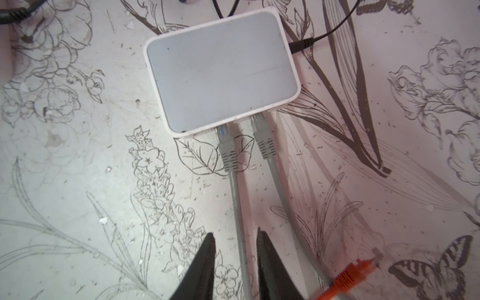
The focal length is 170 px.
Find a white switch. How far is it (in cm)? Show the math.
Pixel: (220, 70)
Endpoints: (154, 91), (290, 50)
Size in pixels = √((290 - 154)² + (91 - 50)²) = 142 px
Physical size ≈ 10.5 cm
Distance from the camera = focal length · physical size / size in pixels = 170 · 10.5 / 142 = 12.6 cm
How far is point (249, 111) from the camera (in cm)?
12.4
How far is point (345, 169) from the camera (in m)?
0.152
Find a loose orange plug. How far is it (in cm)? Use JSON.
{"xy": [355, 272], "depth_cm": 13.2}
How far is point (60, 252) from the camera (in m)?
0.127
